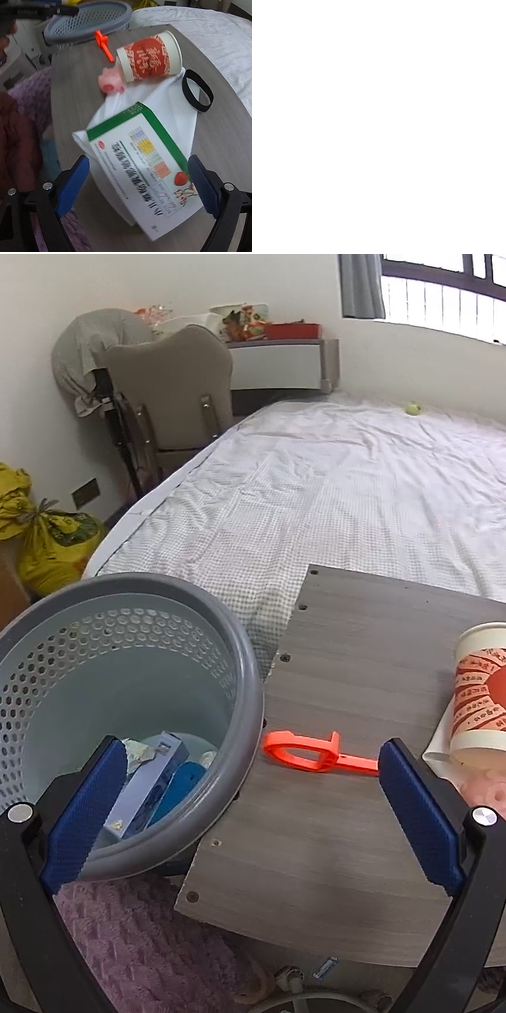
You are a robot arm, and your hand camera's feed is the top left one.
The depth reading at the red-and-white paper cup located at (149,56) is 17.0 cm.
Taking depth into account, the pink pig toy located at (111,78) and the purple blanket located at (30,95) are 33.7 cm apart.
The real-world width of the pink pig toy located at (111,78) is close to 3.6 cm.
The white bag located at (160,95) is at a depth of 20.2 cm.
